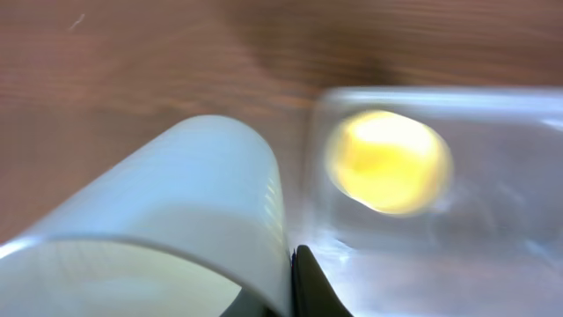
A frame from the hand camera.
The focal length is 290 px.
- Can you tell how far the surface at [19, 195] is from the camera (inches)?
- I'd estimate 13 inches.
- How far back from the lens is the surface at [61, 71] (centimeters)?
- About 30 centimeters.
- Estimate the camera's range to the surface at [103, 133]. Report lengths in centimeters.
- It's roughly 31 centimeters from the lens.
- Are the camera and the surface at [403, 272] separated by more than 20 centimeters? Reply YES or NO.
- YES
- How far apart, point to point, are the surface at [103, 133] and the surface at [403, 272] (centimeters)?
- About 37 centimeters, straight-line.
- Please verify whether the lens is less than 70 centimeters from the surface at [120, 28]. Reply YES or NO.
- YES
